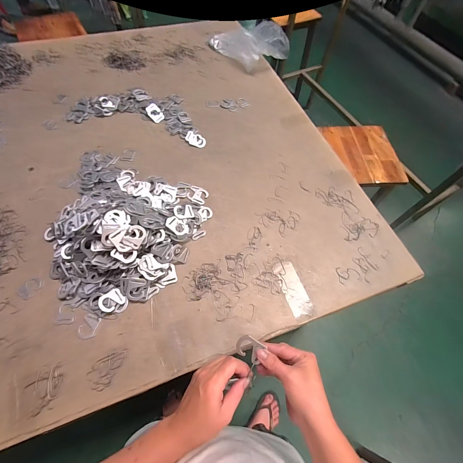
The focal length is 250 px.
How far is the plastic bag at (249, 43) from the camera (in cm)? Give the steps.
Endpoints: (214, 50), (282, 29)
Real span ≈ 26.1 cm
Apparent span = sqrt((282 - 214)^2 + (50 - 29)^2) = 71 px
Depth = focal length * real span / apparent span = 250 * 26.1 / 71 = 91.9 cm
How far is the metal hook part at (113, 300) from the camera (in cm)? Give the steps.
Endpoints: (98, 301), (128, 301)
Real span ≈ 6.0 cm
Apparent span = 128 - 98 = 30 px
Depth = focal length * real span / apparent span = 250 * 6.0 / 30 = 50.0 cm
